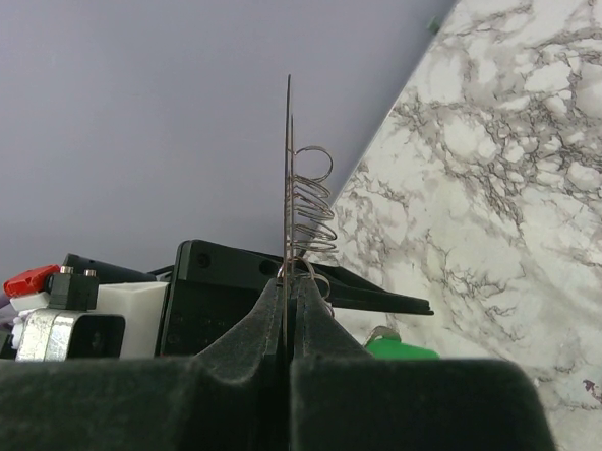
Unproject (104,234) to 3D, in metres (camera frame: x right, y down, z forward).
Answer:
(-0.363, 0.016, 0.743)

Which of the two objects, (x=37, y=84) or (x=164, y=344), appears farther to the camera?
(x=37, y=84)

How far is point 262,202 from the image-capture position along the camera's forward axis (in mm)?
808

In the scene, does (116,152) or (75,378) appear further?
(116,152)

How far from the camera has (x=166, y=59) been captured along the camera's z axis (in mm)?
643

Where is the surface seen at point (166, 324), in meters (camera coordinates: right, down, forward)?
(-0.068, 0.050, 0.201)

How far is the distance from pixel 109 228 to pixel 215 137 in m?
0.258

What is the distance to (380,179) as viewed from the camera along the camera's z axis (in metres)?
0.689

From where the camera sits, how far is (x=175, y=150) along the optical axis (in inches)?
28.05

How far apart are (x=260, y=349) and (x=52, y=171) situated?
0.721 metres

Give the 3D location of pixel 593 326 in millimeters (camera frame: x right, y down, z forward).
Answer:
(265, 92, 347)

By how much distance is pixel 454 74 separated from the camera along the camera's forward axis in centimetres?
61.6

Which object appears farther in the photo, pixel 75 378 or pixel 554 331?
pixel 554 331

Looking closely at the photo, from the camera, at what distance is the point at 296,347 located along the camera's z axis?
8.1 cm

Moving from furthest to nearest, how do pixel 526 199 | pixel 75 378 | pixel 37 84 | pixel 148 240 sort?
pixel 148 240
pixel 37 84
pixel 526 199
pixel 75 378

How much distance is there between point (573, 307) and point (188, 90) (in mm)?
621

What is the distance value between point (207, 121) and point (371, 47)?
1.067 ft

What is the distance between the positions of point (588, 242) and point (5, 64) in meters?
0.771

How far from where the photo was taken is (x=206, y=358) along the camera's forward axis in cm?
7.6

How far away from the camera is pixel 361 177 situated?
0.741m

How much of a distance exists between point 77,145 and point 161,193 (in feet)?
0.500

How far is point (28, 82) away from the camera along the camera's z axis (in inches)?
23.64

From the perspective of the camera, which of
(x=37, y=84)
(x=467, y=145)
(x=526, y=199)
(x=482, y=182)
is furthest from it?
(x=37, y=84)
